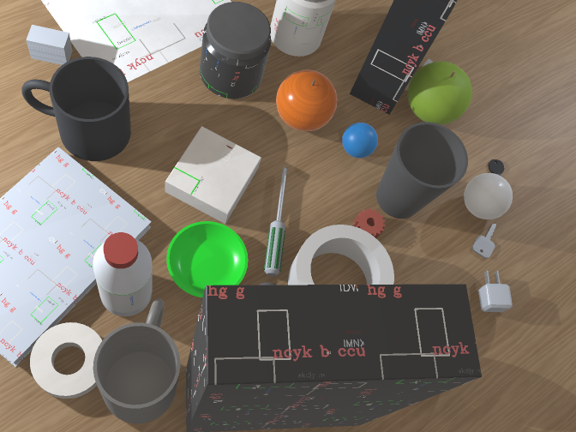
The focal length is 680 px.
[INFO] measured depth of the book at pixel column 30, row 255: 697 mm
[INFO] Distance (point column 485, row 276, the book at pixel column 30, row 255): 505 mm
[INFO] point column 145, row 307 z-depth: 712 mm
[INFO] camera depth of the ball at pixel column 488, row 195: 786 mm
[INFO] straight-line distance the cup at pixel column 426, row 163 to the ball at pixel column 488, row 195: 80 mm
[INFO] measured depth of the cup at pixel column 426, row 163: 790 mm
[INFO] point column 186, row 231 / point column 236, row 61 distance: 199 mm
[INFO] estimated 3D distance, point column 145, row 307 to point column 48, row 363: 110 mm
